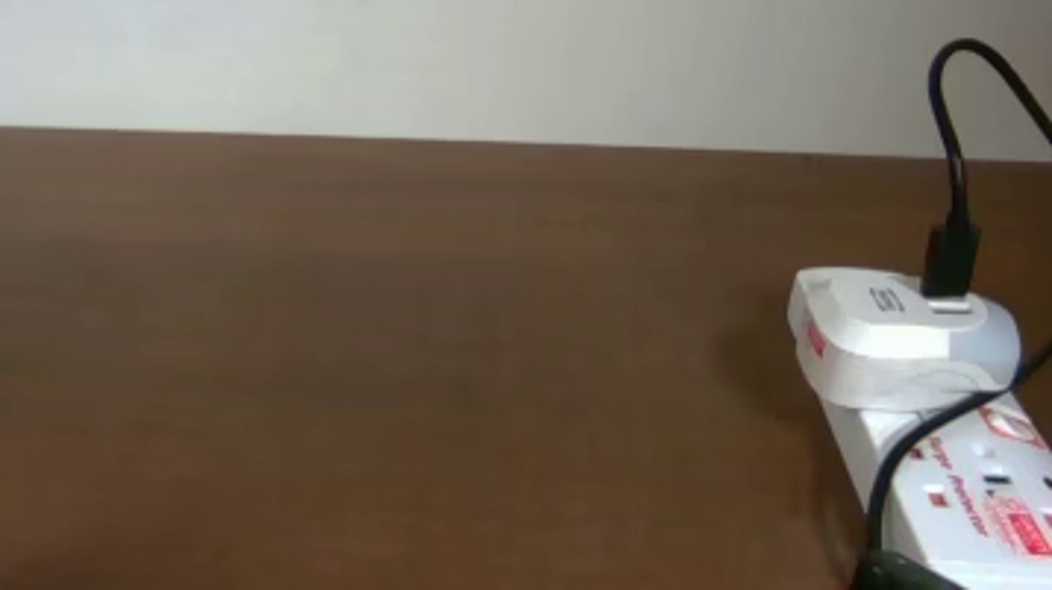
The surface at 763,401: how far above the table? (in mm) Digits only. 0
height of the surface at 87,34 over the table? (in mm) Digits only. 65
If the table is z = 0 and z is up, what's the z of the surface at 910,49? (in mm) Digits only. 70
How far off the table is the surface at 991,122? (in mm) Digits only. 26
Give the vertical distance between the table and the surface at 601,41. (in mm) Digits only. 69
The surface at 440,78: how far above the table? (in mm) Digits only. 42
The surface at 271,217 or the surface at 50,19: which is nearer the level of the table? surface at 271,217
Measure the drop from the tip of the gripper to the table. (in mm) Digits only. 173
